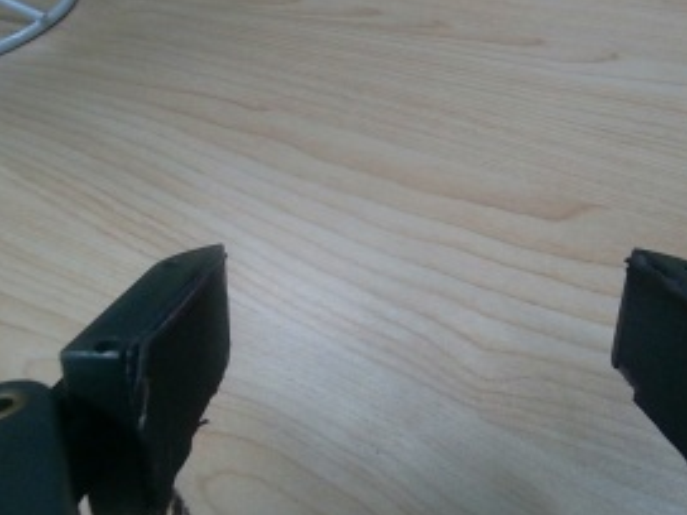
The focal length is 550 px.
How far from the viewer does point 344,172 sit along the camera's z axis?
198 mm

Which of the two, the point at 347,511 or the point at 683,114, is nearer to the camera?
the point at 347,511

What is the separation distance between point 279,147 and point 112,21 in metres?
0.162

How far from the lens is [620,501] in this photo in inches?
4.55

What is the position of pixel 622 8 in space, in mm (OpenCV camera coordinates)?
(135, -121, 258)

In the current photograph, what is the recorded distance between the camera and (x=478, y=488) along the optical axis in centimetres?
12.1

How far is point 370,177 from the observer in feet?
0.639

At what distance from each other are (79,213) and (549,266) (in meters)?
0.161

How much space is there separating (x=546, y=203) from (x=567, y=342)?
0.053m

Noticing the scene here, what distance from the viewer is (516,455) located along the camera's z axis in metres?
0.125

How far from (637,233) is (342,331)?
0.315 ft

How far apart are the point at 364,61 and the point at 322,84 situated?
2.5 centimetres

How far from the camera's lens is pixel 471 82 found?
9.02 inches

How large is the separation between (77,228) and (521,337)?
5.96 inches

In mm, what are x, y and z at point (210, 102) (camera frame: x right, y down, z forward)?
(-57, -67, 239)

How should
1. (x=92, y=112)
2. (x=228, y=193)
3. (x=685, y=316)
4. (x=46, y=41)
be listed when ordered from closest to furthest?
(x=685, y=316)
(x=228, y=193)
(x=92, y=112)
(x=46, y=41)

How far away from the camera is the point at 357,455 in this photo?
0.426 feet

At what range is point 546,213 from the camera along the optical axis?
0.174 m

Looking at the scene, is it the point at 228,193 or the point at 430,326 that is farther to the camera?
the point at 228,193

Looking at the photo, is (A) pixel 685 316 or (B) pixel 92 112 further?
(B) pixel 92 112

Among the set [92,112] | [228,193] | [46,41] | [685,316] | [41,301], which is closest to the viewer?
[685,316]

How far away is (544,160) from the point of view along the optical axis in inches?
7.54

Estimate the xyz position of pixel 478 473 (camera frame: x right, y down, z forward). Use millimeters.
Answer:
(31, 49, 123)
